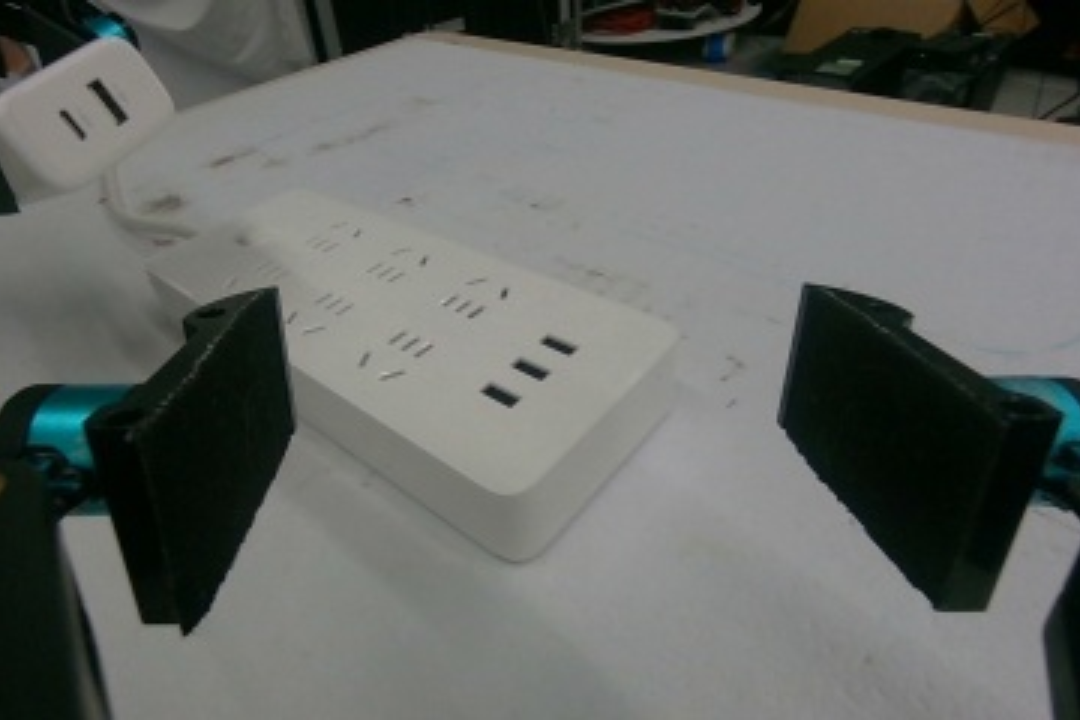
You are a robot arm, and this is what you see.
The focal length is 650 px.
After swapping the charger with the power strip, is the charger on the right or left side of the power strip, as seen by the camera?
right
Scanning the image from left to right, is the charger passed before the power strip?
yes
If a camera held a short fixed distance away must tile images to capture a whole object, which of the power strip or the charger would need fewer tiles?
the charger
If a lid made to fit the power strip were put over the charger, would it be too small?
no
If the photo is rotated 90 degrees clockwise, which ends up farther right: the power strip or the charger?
the charger
